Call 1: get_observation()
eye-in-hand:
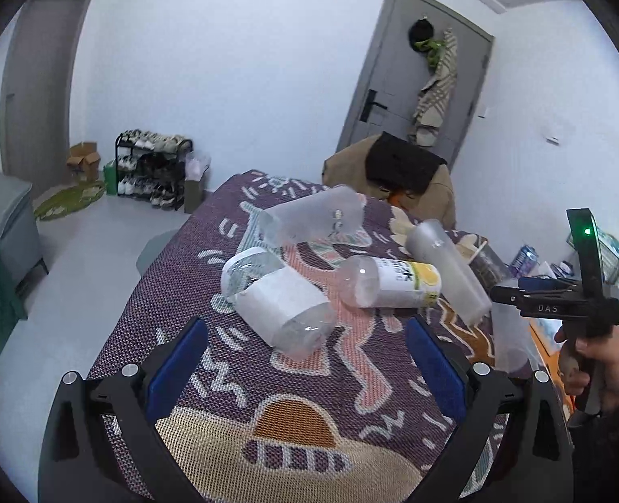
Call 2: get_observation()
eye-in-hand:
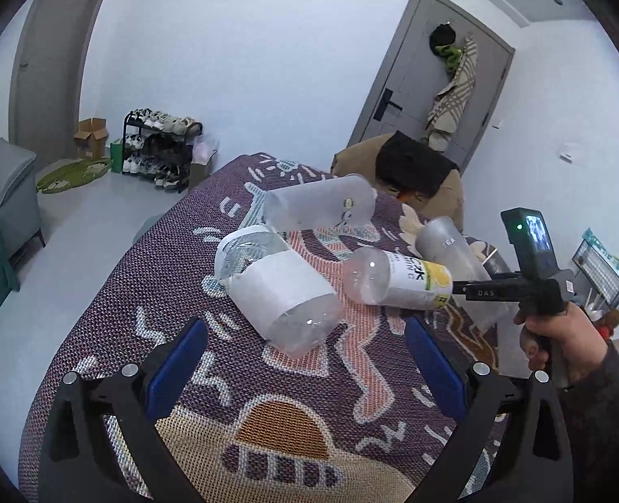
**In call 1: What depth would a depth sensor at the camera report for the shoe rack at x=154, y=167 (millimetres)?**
1465

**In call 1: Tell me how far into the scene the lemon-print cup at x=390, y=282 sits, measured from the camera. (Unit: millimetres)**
273

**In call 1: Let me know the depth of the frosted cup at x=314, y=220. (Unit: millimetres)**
360

